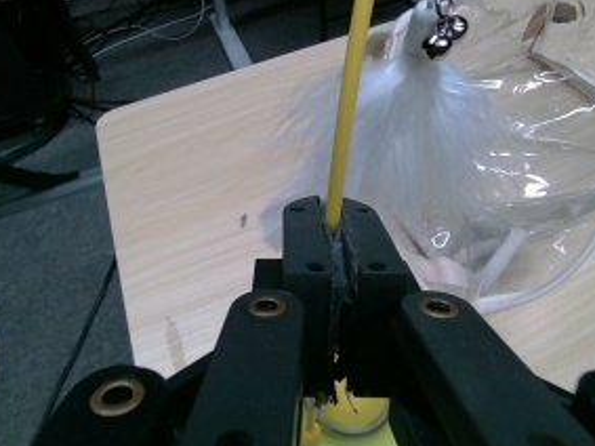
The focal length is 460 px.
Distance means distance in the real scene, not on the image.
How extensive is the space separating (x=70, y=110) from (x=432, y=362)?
1777mm

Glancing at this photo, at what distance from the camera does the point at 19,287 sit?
45.12 inches

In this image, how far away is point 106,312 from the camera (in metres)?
1.072

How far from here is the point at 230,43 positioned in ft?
5.561

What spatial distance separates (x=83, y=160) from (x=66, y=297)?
19.95 inches

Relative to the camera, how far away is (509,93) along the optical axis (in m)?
0.458

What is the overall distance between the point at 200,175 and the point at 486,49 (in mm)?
334

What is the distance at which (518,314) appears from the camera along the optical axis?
0.324 metres

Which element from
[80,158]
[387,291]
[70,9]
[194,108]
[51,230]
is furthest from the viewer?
[70,9]

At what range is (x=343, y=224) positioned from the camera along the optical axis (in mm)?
108

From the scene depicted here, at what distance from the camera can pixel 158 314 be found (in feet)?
1.149

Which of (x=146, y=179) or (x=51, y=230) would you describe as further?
(x=51, y=230)

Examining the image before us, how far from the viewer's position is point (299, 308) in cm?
7.3

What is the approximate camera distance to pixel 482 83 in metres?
0.470

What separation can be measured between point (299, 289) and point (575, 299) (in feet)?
1.033

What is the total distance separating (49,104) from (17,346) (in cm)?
81.4

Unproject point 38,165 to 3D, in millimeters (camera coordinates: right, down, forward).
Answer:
(-831, -186, 1435)

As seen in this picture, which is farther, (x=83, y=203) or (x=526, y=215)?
(x=83, y=203)

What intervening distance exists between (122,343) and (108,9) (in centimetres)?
167.9

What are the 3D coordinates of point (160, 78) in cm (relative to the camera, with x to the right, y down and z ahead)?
(-50.7, -53.4, 166.5)

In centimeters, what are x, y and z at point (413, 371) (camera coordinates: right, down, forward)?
(1.9, 2.4, 7.5)

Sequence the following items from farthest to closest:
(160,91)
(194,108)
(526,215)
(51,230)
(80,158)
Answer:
1. (160,91)
2. (80,158)
3. (51,230)
4. (194,108)
5. (526,215)

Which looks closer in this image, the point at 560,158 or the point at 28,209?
the point at 560,158
